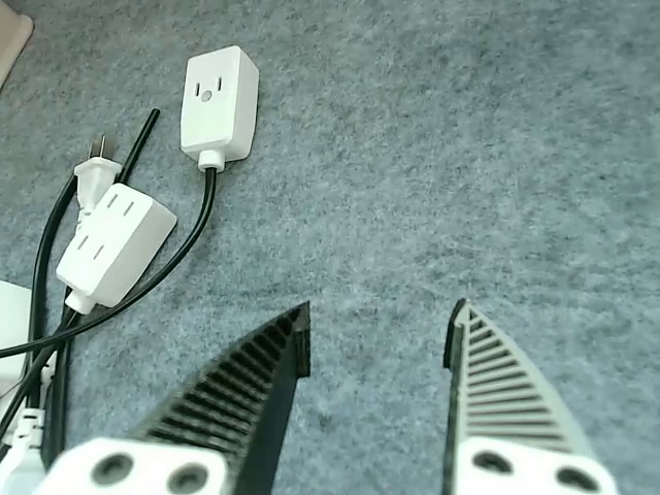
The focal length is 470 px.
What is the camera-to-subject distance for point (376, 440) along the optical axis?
0.470 feet

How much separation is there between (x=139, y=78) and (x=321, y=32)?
0.107 m

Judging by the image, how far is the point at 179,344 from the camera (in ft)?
0.595

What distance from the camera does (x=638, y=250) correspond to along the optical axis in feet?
0.465

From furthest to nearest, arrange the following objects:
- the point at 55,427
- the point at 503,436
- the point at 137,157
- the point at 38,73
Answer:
the point at 38,73 > the point at 137,157 > the point at 55,427 > the point at 503,436

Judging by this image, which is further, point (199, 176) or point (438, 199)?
point (199, 176)

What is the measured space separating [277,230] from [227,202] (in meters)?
0.030

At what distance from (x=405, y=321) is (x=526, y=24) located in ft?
0.425

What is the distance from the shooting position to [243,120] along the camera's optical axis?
20.3 centimetres

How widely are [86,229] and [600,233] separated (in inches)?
7.64

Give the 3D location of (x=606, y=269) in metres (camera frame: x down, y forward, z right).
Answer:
(0.008, 0.143, 0.087)

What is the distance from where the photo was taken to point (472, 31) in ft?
0.637

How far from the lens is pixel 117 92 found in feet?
0.858

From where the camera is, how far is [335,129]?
0.649 feet

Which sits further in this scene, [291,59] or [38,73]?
[38,73]

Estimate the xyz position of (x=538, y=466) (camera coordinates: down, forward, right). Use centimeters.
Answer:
(3.6, 7.5, 3.5)

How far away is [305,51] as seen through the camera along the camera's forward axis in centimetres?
22.2

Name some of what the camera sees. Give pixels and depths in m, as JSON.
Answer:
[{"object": "white outlet block", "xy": [111, 242], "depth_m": 0.192}, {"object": "loose plug", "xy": [94, 173], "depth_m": 0.222}]
